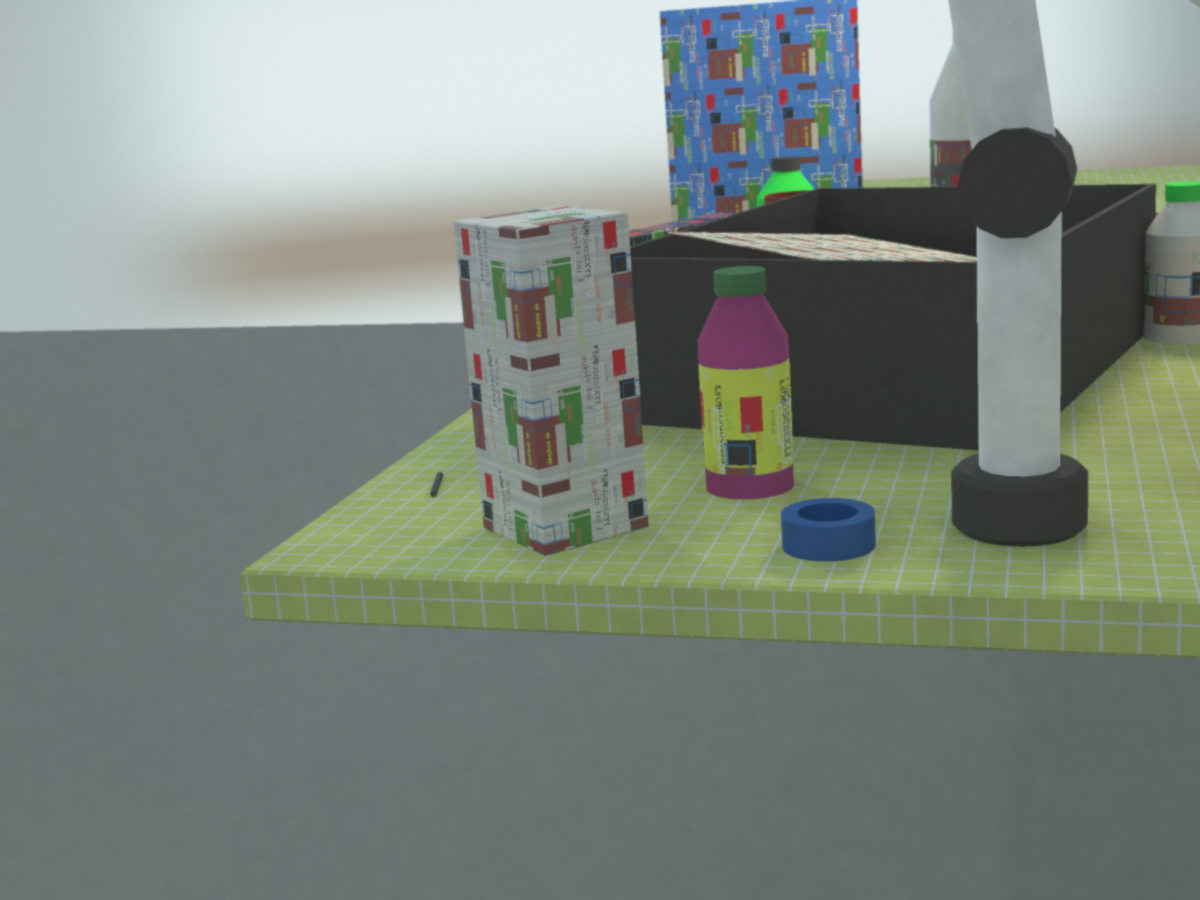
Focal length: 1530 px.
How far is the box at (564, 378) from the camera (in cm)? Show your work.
True size ≈ 9.5 cm
Opposite edges: (470, 388), (637, 372)
Apparent size = √((637 - 470)² + (388 - 372)²) = 168 px
Depth = focal length · true size / apparent size = 1530 · 9.5 / 168 = 86.5 cm
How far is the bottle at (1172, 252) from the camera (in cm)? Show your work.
True size ≈ 12.7 cm
Opposite edges: (1172, 182), (1172, 343)
Apparent size = 343 - 182 = 161 px
Depth = focal length · true size / apparent size = 1530 · 12.7 / 161 = 120.7 cm
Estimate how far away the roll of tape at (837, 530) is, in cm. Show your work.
True size ≈ 4.9 cm
Opposite edges: (781, 530), (875, 530)
Apparent size = 875 - 781 = 94 px
Depth = focal length · true size / apparent size = 1530 · 4.9 / 94 = 79.8 cm
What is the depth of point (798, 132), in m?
1.665
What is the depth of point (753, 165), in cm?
167.8
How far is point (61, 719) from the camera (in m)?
2.679
